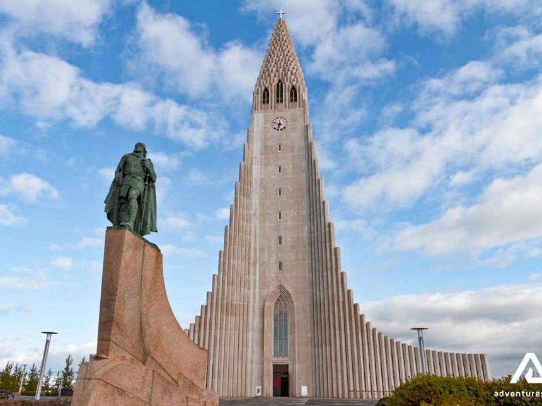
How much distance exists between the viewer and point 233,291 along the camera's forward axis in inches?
1162

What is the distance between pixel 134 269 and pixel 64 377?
5919 centimetres

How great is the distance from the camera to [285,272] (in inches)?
1212

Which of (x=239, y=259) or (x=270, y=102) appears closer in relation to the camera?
(x=239, y=259)

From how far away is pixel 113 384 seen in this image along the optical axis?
7.39 m

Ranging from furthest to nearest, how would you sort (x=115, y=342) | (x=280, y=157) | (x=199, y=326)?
1. (x=280, y=157)
2. (x=199, y=326)
3. (x=115, y=342)

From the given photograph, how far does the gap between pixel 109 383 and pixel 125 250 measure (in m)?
2.65

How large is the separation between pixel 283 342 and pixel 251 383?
11.4 ft

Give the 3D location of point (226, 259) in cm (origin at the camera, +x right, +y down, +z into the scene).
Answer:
(-324, 414, 3023)

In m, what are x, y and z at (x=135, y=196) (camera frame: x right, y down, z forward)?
(-3.23, -0.17, 9.88)

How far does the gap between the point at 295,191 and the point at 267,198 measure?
7.59 ft

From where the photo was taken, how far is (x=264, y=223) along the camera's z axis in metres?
32.5

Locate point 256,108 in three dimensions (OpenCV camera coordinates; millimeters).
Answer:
(-1340, -8603, 37587)

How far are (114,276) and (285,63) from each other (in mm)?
35243

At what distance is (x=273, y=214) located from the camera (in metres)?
32.8

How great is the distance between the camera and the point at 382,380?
26.6 meters

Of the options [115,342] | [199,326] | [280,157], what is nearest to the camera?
[115,342]

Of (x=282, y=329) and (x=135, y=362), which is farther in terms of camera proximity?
(x=282, y=329)

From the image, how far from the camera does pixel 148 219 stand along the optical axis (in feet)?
33.7

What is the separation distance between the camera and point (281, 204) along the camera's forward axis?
108ft

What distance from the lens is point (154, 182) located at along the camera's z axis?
10.8 metres

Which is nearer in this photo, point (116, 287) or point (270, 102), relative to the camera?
point (116, 287)

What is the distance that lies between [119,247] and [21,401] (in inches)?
130
